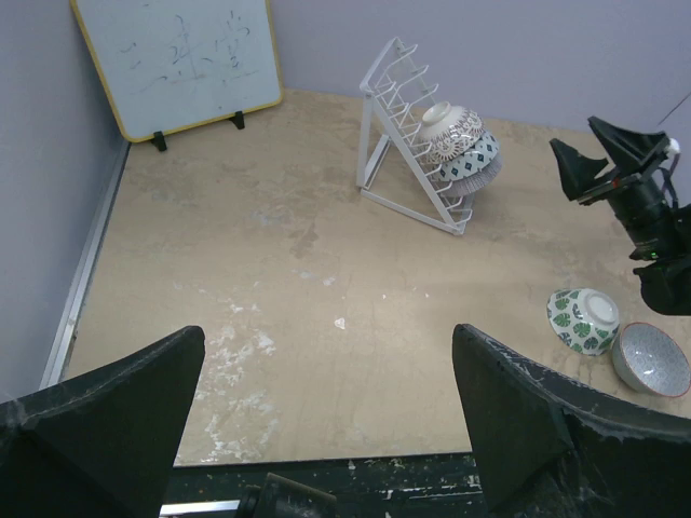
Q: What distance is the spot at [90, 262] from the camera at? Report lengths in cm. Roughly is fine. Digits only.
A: 58
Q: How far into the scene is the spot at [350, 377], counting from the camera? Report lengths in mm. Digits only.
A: 568
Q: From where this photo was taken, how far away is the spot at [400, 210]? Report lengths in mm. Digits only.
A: 745
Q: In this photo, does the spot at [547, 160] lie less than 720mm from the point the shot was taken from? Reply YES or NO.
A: NO
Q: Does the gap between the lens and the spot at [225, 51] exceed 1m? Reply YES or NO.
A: NO
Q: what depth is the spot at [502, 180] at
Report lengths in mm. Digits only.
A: 856
